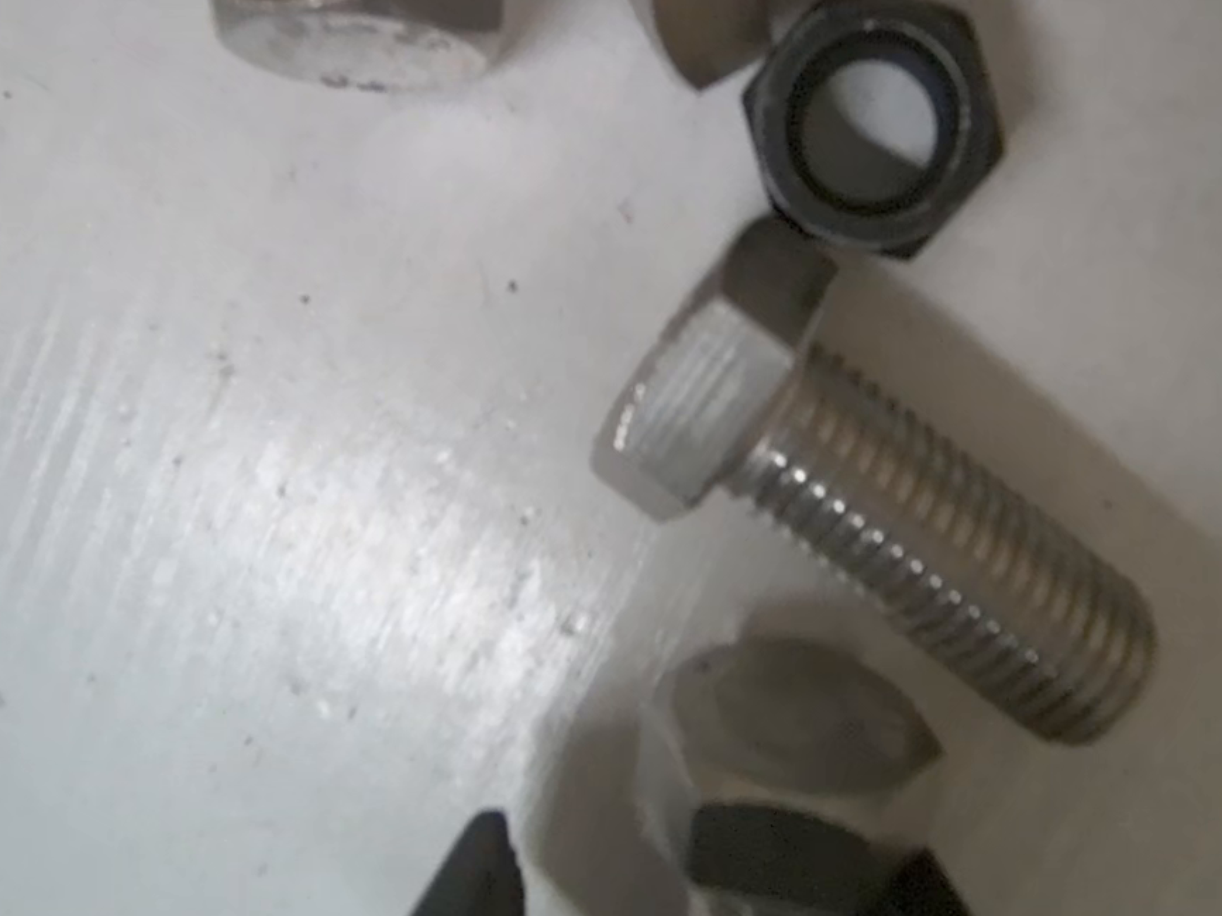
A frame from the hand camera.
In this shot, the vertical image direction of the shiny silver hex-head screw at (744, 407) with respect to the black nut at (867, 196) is down.
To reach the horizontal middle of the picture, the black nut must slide left.
